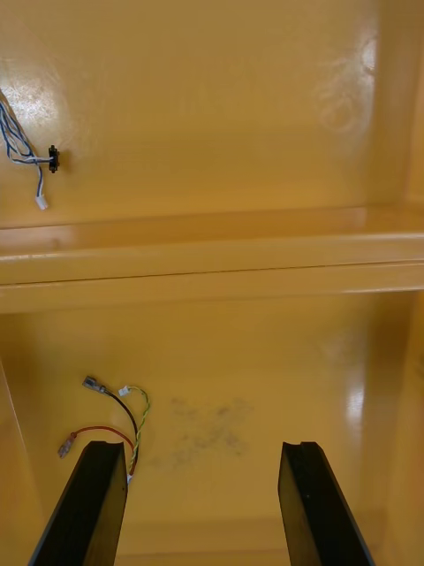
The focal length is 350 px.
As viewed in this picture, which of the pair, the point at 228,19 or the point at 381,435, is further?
the point at 381,435

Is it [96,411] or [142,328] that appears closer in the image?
[142,328]

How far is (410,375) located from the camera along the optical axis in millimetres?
251

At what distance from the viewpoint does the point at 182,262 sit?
16.5 centimetres

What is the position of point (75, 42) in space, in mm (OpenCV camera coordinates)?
(-72, -133, 191)

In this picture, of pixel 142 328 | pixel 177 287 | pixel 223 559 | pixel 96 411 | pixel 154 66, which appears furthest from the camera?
pixel 223 559

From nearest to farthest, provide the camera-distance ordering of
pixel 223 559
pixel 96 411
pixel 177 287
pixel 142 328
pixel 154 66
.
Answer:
pixel 177 287
pixel 154 66
pixel 142 328
pixel 96 411
pixel 223 559

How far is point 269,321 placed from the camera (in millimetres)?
245

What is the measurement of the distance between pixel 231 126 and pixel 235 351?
0.490 ft

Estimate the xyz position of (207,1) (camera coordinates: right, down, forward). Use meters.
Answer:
(0.001, -0.152, 0.186)

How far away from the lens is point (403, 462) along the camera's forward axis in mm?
269

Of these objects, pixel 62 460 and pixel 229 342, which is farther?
pixel 62 460

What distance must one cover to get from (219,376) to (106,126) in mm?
183

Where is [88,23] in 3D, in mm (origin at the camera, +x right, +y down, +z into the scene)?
(-63, -142, 189)

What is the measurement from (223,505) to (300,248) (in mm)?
249

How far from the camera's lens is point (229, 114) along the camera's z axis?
20.3cm

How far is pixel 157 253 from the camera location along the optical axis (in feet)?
0.538

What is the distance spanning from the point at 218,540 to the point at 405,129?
0.356 metres

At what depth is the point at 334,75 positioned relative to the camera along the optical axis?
197 millimetres

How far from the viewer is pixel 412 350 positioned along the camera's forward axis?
248 millimetres

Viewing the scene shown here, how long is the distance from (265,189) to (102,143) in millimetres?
102

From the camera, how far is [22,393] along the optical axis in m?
0.263

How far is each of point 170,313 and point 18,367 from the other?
0.398ft
